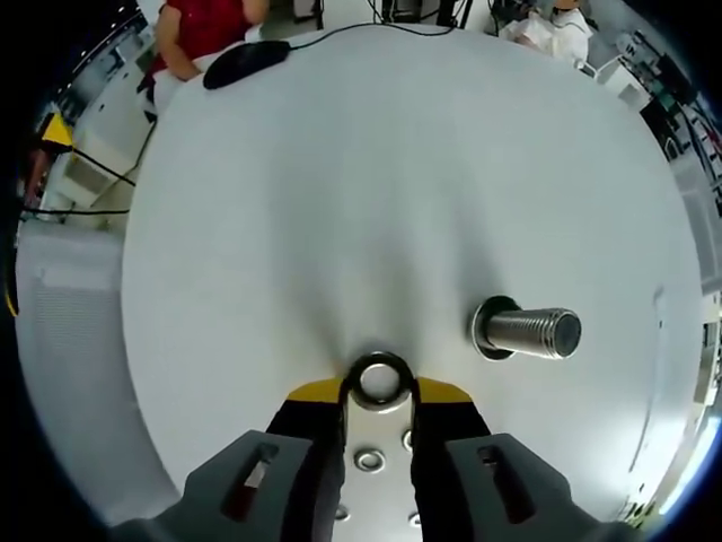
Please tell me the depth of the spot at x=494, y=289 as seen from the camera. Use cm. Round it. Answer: 13 cm
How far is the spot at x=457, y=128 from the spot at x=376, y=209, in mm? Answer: 100 mm
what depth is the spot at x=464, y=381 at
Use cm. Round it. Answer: 12 cm
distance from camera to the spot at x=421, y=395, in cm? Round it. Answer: 9 cm
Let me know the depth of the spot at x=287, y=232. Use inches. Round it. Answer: 6 in
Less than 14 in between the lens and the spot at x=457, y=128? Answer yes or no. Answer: Yes
